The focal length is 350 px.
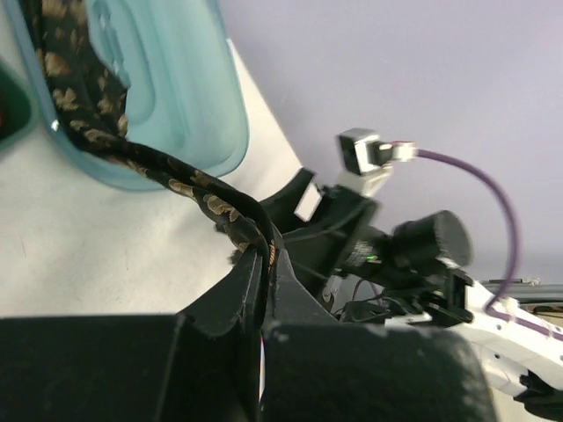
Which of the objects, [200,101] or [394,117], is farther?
[394,117]

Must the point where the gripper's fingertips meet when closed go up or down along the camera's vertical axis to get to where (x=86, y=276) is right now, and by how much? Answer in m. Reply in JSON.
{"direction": "down", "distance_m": 0.046}

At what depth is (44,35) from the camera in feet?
1.029

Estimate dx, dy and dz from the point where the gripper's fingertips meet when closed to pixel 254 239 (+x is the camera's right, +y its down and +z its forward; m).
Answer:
(-0.005, -0.007, -0.011)

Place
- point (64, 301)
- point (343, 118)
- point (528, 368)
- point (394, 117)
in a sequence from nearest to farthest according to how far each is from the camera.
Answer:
point (64, 301)
point (528, 368)
point (394, 117)
point (343, 118)

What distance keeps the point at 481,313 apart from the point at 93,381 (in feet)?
1.472

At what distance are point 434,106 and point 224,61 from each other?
1.136 ft

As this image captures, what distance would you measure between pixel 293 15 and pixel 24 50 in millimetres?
408

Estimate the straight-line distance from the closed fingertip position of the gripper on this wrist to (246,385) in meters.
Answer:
0.086

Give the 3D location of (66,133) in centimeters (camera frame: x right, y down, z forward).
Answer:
(-18.9, -7.3, 30.4)

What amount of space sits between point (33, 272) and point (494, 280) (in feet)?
2.908

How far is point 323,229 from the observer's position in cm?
28.6

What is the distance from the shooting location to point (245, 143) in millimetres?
468

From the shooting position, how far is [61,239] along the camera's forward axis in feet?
1.111

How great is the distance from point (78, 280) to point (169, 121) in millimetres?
229

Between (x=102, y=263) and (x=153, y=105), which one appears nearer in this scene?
(x=102, y=263)

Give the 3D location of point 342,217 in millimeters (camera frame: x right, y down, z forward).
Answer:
(53, 2, 291)

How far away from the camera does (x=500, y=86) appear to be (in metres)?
0.512

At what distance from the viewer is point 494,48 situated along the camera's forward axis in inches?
18.94

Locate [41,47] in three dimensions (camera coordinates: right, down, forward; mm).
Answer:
(-216, -152, 310)

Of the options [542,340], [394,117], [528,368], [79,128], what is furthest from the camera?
[394,117]

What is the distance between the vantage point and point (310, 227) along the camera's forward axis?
0.958 feet

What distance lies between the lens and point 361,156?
0.321 meters

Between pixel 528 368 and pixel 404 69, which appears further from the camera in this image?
pixel 404 69

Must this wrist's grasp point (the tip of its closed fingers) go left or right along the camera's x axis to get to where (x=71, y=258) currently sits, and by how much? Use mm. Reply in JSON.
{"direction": "left", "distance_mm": 203}

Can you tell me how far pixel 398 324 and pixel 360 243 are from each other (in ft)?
0.372

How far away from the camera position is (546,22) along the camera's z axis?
44.0cm
